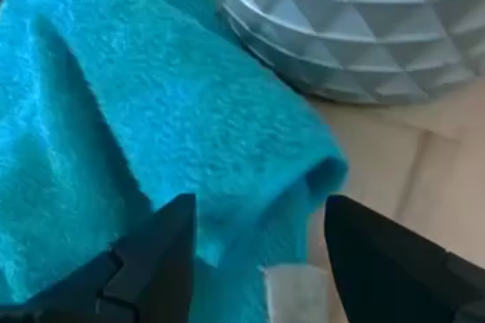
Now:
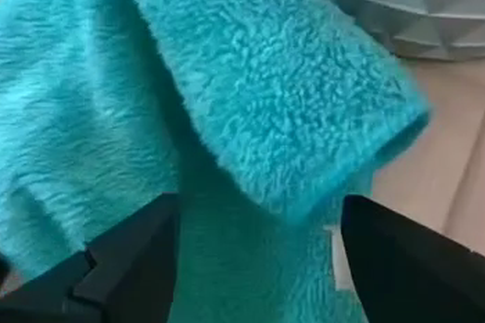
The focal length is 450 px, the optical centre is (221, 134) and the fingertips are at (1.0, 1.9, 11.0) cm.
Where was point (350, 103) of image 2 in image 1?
[252, 152]
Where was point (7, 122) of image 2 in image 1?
out of view
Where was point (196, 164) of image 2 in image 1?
[134, 208]
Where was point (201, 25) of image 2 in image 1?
[127, 86]
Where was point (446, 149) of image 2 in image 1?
[379, 188]
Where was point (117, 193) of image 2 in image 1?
[58, 241]
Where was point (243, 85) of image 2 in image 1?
[161, 138]
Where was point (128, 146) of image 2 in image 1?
[72, 196]
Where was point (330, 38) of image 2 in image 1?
[239, 93]
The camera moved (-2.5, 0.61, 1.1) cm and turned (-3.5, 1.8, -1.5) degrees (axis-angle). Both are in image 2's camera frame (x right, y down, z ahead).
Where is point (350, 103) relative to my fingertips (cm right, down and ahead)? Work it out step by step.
In image 1: (252, 152)
Lens distortion: small
Corrected for the turn = (252, 152) rotated by (3.5, -1.8, 1.5) degrees = (238, 125)
Parallax in x = 238 - 350 = -112 px
Pixels from centre = 238 - 221 = 17 px
Depth = (focal length * move right - pixels from centre * move ahead) / parallax = (450 * (-2.5) - 17 * 1.1) / (-112) = (-1125 - 18.7) / (-112) = -1143.7 / (-112) = 10.2 cm
Right of the camera = (x - centre x) * depth / focal length = (350 - 221) * 10.2 / 450 = 2.9 cm
Down from the camera = (y - centre y) * depth / focal length = (103 - 134) * 10.2 / 450 = -0.7 cm
From the fingertips = (right, down, depth) - fingertips = (2.9, -0.7, 10.2) - (1.0, 1.9, 11.0) = (1.9, -2.6, -0.8) cm
If I closed now, would that point be between the fingertips? no
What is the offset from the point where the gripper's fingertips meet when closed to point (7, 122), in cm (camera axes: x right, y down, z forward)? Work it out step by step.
In image 1: out of view, so can't triangulate
Estimated depth ~ 12.5 cm
Right of the camera = (x - centre x) * depth / focal length = (7 - 221) * 12.5 / 450 = -5.9 cm
Down from the camera = (y - centre y) * depth / focal length = (122 - 134) * 12.5 / 450 = -0.3 cm
From the fingertips = (right, down, depth) - fingertips = (-5.9, -0.3, 12.5) - (1.0, 1.9, 11.0) = (-6.9, -2.2, 1.5) cm
If I closed now, would that point be between the fingertips? no
